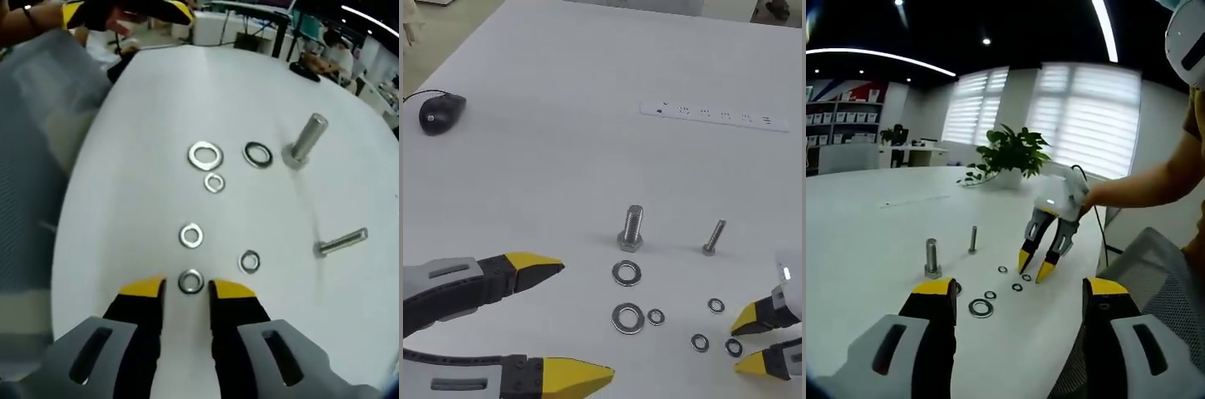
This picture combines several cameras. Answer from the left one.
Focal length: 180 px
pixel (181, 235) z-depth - 13 centimetres
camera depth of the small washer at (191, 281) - 12 centimetres
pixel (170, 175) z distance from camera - 16 centimetres
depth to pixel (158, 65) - 27 centimetres
